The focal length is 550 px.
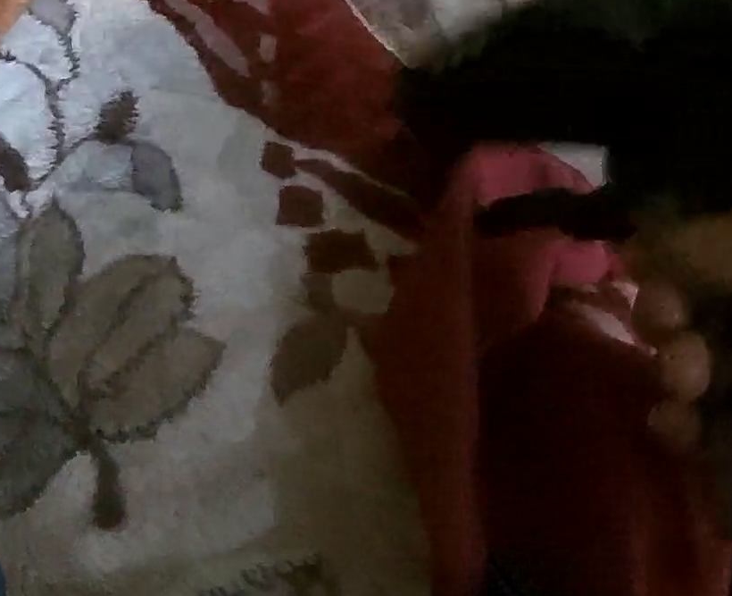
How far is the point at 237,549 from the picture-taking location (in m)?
0.129

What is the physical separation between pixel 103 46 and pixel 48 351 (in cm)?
11.8

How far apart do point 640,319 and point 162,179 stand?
17.2 centimetres

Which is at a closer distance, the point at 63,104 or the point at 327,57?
the point at 63,104

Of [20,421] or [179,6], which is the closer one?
[20,421]

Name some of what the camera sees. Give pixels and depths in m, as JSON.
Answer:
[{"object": "floral blanket", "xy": [85, 423], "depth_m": 0.143}]

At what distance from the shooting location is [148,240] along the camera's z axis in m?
0.195

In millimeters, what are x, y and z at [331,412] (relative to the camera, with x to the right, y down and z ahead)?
(-11, 36, 171)

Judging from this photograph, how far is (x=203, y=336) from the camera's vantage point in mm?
180

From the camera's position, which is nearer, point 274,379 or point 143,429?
point 143,429

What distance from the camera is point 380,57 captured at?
0.302m

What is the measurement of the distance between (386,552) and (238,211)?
148 millimetres

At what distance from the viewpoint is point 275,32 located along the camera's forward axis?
0.814 feet

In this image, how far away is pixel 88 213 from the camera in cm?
17.5

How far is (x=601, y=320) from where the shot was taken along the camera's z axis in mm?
229

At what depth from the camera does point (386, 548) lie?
0.462ft

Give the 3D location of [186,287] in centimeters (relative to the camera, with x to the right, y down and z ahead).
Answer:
(-6.5, -0.5, 19.2)

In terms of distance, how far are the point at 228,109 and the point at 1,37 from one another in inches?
4.00
